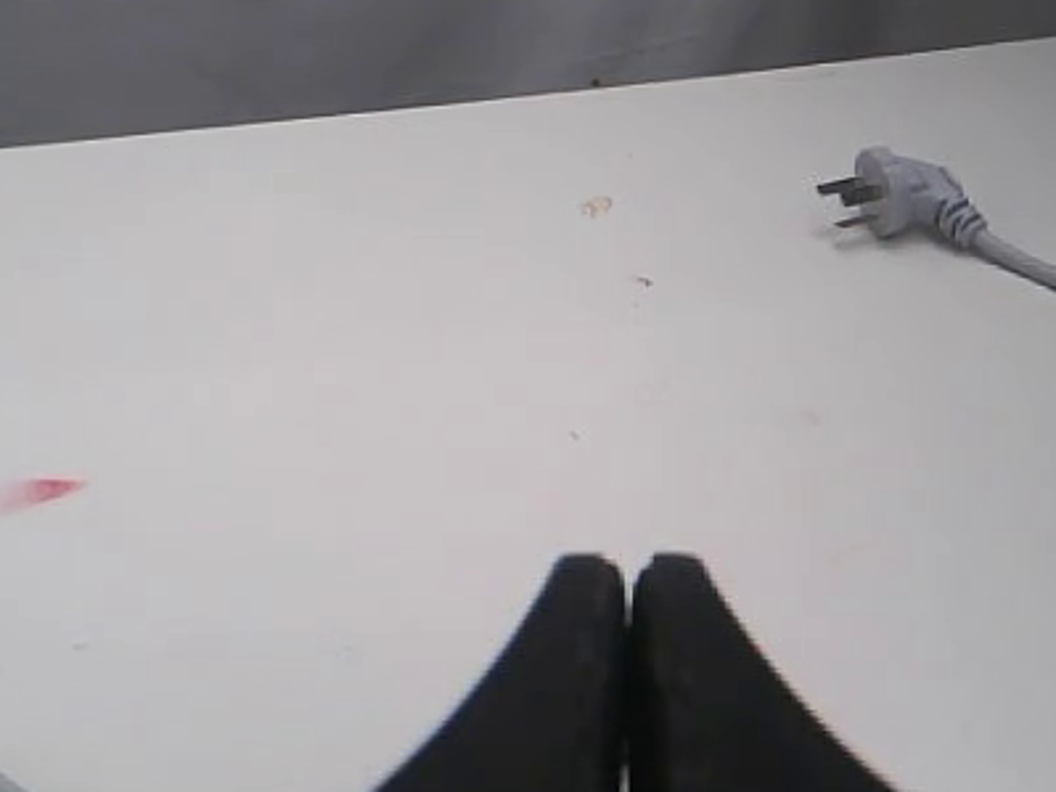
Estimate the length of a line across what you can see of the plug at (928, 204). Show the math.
Physical size ≈ 5.9 cm
Edges: (837, 180), (982, 219)
Size in the image = sqrt((982 - 837)^2 + (219 - 180)^2) = 150 px
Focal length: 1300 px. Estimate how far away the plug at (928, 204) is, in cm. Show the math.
Distance = focal length * physical size / size in the image = 1300 * 5.9 / 150 = 51.1 cm
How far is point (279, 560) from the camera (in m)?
0.392
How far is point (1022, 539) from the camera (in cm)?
37.9
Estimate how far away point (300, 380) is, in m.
0.472
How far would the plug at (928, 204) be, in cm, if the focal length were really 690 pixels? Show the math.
Distance = focal length * physical size / size in the image = 690 * 5.9 / 150 = 27.1 cm
